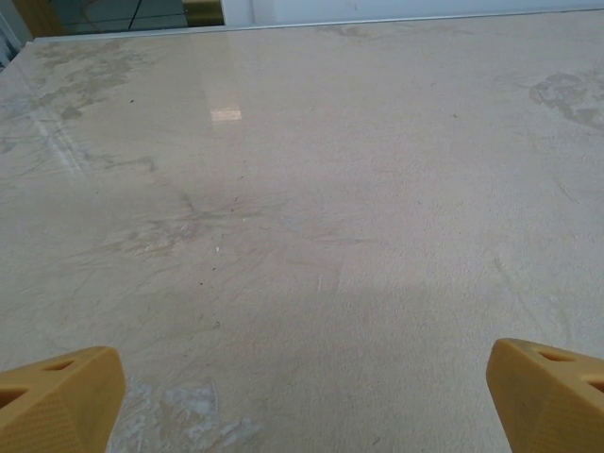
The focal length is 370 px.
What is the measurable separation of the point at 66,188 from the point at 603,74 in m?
0.412

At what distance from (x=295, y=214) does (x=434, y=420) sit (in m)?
0.122

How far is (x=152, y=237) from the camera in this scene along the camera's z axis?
20.7 centimetres

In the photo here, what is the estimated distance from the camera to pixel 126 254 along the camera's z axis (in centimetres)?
20.0

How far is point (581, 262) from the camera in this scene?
0.614 feet

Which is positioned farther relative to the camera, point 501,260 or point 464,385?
point 501,260

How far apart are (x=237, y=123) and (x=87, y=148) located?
107mm

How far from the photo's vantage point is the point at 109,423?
0.089 meters

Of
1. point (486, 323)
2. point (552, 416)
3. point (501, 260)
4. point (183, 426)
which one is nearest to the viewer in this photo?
point (552, 416)

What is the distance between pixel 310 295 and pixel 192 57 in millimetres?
267

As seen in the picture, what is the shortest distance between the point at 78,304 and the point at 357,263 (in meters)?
0.141

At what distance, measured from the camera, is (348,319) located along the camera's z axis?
17.3 cm

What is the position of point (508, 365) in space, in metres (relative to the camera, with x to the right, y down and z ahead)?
(0.049, 0.032, 0.085)

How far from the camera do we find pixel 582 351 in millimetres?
159

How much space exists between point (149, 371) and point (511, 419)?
0.454 ft

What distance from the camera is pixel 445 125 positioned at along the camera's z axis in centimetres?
26.2

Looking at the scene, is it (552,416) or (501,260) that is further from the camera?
(501,260)

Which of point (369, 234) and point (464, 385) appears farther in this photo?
point (369, 234)

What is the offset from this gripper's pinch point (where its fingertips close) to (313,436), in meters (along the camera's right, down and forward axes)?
(0.004, 0.047, 0.049)

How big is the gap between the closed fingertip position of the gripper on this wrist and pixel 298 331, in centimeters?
7.8

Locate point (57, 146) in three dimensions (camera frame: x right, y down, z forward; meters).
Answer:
(-0.173, -0.057, 0.263)

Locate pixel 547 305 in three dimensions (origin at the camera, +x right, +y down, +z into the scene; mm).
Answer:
(118, 37, 173)

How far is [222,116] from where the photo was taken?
0.279m

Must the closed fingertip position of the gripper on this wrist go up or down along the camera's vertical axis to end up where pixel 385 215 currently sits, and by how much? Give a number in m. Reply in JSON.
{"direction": "up", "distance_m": 0.041}

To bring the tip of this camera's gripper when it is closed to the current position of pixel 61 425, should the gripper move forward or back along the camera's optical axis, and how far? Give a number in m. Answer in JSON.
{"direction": "back", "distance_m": 0.021}

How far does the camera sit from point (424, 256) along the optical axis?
193 millimetres

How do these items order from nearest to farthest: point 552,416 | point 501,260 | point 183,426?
point 552,416 → point 183,426 → point 501,260
